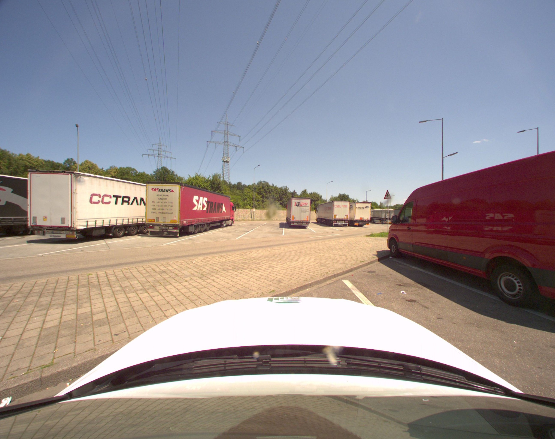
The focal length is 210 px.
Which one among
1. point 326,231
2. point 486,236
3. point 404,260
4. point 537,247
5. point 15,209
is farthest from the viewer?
point 326,231

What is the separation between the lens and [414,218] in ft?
21.7

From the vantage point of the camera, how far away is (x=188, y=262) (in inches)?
256

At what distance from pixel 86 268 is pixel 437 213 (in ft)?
33.7

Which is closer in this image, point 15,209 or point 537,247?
point 537,247

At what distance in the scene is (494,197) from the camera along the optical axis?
3957mm

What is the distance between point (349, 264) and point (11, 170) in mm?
116271

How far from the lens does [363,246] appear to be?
10.1 m

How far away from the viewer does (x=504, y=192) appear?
3787 millimetres

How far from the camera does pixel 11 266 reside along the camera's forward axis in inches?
270

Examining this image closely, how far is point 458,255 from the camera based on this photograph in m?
4.75

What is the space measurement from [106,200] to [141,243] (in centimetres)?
401

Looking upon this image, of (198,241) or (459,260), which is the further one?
(198,241)

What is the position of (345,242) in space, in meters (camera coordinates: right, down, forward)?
(3.67, 1.34, 11.83)

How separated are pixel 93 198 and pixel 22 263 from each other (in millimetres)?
6589

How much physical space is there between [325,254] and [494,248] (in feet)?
16.0

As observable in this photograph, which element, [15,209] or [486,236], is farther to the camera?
[15,209]

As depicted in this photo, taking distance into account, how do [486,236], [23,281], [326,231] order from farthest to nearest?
[326,231], [23,281], [486,236]

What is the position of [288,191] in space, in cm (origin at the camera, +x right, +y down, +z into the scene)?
(211, -810, 6347)

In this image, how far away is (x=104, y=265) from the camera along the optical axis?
6.61 meters

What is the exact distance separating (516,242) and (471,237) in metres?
0.91

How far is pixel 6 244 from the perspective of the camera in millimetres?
11222

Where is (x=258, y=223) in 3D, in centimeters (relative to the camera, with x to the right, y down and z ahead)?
(-434, 89, 3937)
